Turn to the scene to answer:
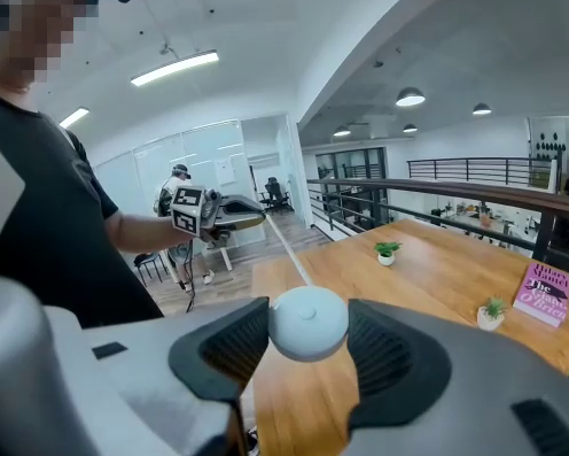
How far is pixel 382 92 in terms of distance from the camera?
3797mm

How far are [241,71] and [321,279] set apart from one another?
12.309 feet

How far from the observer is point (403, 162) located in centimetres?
631.7

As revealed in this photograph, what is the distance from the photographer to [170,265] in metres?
2.472

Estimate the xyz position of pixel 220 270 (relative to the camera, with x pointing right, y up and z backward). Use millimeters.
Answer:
(-1002, -666, -2691)

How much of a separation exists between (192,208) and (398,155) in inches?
331.08

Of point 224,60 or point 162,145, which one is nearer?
point 224,60

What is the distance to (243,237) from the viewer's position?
3.436m

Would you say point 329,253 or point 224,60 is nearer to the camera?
point 329,253

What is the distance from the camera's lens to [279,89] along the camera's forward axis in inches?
108.34

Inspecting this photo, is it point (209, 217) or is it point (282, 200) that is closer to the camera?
point (209, 217)

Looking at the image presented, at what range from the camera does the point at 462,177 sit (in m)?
4.156

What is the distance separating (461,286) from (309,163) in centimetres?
612.2

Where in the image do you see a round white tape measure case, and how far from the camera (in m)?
[310, 324], 0.094 m

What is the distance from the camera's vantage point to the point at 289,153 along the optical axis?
3.423m

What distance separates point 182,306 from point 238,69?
12.811 ft

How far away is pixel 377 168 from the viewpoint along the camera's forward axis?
21.254 feet

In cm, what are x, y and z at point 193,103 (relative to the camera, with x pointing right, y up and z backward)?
(-177.3, 223.1, -265.0)
